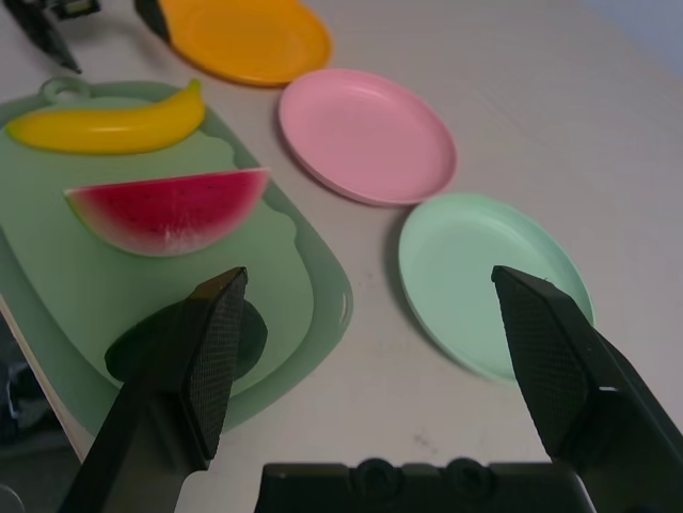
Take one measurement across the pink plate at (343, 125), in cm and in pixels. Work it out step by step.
Real size ≈ 20.0 cm
Endpoints: (282, 95), (450, 179)
Size in pixels = √((450 - 282)² + (179 - 95)²) = 188 px
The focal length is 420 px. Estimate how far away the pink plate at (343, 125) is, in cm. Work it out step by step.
Distance from the camera = focal length · real size / size in pixels = 420 · 20.0 / 188 = 44.7 cm
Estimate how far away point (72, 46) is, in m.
0.422
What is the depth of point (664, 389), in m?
0.386
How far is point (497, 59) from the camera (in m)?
0.642
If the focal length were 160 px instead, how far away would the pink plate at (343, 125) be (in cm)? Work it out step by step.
Distance from the camera = focal length · real size / size in pixels = 160 · 20.0 / 188 = 17.0 cm
